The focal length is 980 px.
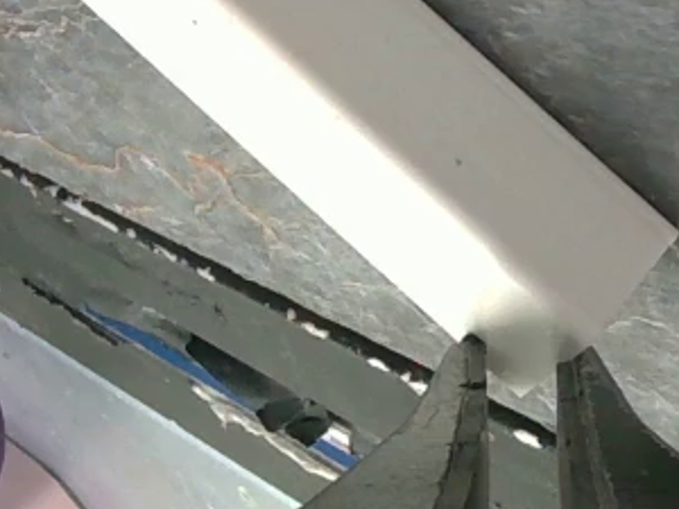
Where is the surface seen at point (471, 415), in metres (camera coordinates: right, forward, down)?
(0.015, 0.108, 0.018)

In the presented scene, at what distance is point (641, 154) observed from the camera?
0.434ft

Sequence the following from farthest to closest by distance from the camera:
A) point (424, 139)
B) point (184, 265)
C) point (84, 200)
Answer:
1. point (84, 200)
2. point (184, 265)
3. point (424, 139)

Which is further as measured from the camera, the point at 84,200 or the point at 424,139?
the point at 84,200

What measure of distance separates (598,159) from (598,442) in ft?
0.18

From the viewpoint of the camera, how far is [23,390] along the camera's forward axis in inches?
22.57

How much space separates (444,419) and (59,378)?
0.41 metres

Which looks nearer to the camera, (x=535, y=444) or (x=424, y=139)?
(x=424, y=139)

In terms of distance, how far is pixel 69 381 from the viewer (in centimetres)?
47.7

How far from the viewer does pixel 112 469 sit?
56.1 centimetres

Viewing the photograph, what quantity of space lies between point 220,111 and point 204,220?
107mm

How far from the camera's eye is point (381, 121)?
0.431ft

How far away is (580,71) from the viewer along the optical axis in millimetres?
130

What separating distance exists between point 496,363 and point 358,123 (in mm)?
40

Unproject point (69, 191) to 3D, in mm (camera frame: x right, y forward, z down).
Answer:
(-78, 312, -19)

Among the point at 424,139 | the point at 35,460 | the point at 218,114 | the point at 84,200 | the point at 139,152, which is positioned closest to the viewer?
the point at 424,139

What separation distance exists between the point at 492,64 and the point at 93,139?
0.15m

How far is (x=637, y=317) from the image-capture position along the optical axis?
15.7 cm

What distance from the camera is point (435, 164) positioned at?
0.427ft

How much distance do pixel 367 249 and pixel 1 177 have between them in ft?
0.75

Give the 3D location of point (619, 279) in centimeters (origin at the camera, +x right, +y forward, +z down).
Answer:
(3.8, 12.8, 0.3)

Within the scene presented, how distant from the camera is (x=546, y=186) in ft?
0.43

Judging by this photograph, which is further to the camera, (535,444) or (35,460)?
(35,460)
